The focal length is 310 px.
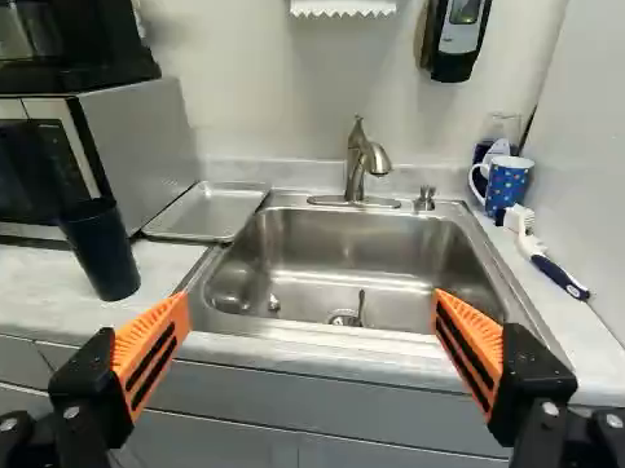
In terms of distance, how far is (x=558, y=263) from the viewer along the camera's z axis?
2.020ft

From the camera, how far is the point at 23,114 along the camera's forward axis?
0.508 metres

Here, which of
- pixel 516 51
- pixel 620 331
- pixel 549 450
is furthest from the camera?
pixel 516 51

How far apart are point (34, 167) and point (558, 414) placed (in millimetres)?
782

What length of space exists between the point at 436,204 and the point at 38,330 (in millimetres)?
901

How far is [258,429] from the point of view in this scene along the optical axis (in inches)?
21.21

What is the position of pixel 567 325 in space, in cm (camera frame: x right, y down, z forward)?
(40.7, 14.6, 48.8)

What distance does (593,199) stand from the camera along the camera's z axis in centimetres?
53.3

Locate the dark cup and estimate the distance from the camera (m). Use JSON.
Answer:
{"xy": [100, 252], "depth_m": 0.490}

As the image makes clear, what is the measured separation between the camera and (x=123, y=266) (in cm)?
52.8

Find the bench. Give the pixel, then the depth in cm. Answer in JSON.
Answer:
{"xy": [17, 295], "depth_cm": 55.6}

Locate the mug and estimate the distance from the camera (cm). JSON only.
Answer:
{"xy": [507, 186], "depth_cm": 72.3}

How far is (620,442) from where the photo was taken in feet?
0.303

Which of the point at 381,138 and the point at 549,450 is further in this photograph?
the point at 381,138

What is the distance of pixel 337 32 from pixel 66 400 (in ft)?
2.853

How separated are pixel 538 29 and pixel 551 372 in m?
0.886

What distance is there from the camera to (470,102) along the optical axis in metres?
0.794

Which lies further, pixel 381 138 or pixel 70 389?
pixel 381 138

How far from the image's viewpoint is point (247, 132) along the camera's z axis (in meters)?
0.913

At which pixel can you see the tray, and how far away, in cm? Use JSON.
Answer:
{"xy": [206, 213], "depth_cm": 80.8}

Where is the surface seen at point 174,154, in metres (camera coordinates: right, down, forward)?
(-0.367, -0.209, 0.809)
